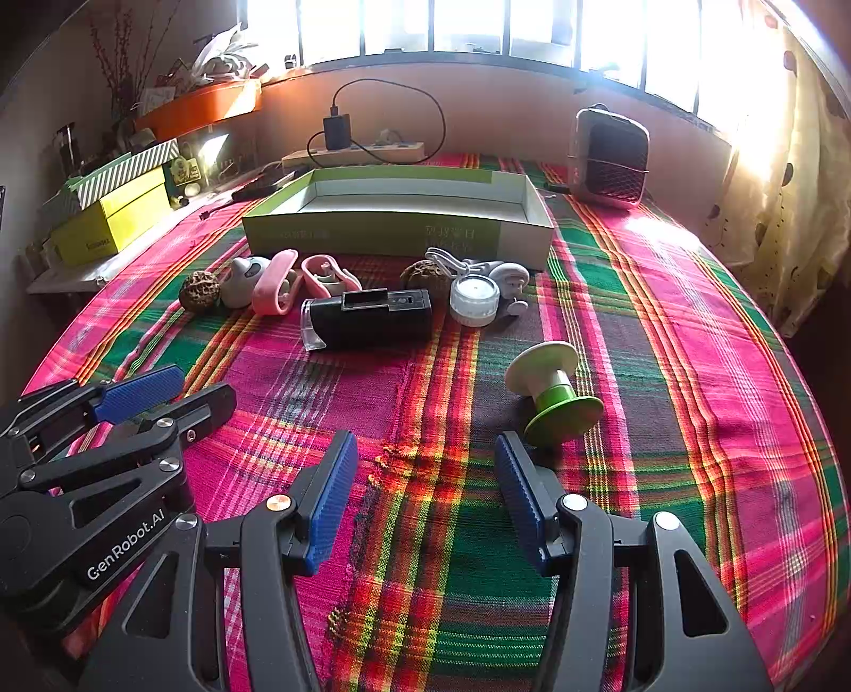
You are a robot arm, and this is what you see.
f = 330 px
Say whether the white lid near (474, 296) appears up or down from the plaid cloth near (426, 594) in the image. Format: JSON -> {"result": "up"}
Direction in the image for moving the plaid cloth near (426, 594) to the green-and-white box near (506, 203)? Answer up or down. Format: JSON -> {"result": "up"}
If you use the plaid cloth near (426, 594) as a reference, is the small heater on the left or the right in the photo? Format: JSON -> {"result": "right"}
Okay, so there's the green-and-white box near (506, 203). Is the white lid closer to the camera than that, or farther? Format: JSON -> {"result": "closer"}
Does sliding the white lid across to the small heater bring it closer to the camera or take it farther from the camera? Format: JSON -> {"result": "farther"}
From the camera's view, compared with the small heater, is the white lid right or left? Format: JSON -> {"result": "left"}
